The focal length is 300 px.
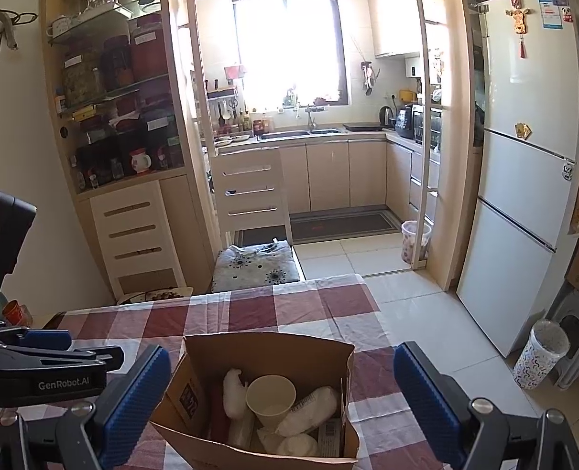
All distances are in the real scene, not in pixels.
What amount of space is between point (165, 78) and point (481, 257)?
5.763 feet

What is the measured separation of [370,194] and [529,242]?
72.49 inches

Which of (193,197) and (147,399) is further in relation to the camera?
(193,197)

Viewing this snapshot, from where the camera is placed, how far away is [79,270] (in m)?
1.167

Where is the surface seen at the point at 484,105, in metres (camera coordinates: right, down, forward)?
(0.980, -0.684, 1.145)

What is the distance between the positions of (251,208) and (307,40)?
2.228m

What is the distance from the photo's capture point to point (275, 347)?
0.368m

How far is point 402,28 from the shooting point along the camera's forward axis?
2.020 m

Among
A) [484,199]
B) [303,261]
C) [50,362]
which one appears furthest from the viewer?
[303,261]

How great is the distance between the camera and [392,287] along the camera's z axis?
176.6 centimetres

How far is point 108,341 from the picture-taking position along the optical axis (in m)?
0.563

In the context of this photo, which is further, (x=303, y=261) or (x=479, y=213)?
(x=303, y=261)

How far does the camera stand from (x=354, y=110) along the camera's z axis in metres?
2.853

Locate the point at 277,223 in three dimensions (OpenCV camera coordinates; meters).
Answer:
(-0.061, -0.058, 1.503)

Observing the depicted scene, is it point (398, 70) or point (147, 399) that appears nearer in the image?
point (147, 399)

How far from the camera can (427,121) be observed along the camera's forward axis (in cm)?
146.3

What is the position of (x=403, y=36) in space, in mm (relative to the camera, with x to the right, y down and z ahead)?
(1020, -1820, 2059)

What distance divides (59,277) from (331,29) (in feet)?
10.355

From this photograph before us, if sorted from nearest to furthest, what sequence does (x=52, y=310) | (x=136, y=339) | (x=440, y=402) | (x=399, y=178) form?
(x=440, y=402)
(x=136, y=339)
(x=52, y=310)
(x=399, y=178)

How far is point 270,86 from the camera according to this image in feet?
8.991

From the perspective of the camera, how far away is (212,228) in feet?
4.661

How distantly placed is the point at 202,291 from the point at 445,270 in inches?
55.92

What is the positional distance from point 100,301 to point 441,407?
5.427 ft
